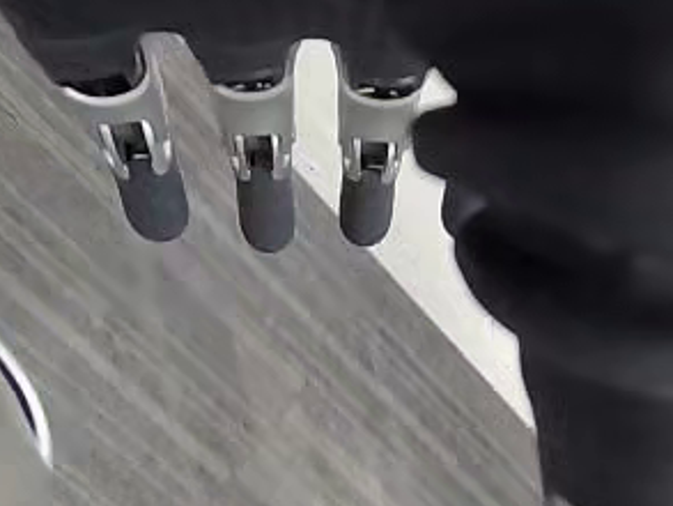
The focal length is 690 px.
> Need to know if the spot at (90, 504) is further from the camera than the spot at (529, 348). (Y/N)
Y
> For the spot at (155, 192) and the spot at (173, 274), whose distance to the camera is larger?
the spot at (173, 274)
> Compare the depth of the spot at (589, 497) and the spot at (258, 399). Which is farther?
the spot at (258, 399)
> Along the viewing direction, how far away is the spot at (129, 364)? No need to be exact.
61 cm
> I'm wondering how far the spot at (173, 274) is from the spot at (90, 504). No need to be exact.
20 cm
